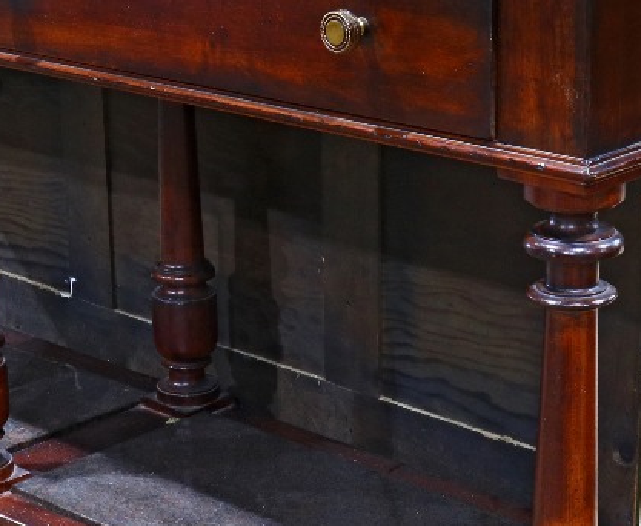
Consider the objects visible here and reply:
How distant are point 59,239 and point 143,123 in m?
0.36

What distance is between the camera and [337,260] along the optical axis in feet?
9.15

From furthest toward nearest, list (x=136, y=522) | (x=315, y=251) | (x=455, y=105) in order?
(x=315, y=251), (x=136, y=522), (x=455, y=105)

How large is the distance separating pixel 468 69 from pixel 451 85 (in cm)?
3

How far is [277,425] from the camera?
268 centimetres

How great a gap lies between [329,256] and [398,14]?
3.47ft

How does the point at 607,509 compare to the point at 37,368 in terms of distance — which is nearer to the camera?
the point at 607,509

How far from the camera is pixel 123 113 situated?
3095 millimetres

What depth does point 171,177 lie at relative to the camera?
276 cm

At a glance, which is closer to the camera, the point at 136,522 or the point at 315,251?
the point at 136,522

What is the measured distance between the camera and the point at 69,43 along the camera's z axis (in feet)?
6.98

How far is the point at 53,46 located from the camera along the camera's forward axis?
215 cm

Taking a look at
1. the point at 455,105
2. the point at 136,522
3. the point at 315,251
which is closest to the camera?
the point at 455,105

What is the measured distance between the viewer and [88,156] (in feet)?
10.4

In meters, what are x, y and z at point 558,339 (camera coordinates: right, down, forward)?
(0.22, 0.07, 1.77)

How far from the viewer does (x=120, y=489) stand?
8.14 feet

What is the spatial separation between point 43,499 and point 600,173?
1.08 metres

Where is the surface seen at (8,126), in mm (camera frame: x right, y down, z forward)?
(-555, -242, 3334)

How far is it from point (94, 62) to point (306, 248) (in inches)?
30.9

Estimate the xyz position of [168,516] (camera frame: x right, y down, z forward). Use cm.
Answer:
(-20, 33, 240)

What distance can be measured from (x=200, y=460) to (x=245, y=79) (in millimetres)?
802

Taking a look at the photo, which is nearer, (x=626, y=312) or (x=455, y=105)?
(x=455, y=105)

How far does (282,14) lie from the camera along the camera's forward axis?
1874 mm
